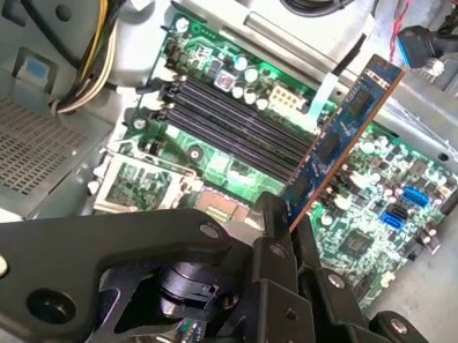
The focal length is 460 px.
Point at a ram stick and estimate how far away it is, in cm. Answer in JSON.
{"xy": [348, 138], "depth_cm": 14.3}
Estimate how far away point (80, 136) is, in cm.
29.1
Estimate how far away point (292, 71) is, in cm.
31.3
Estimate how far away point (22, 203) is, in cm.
20.8
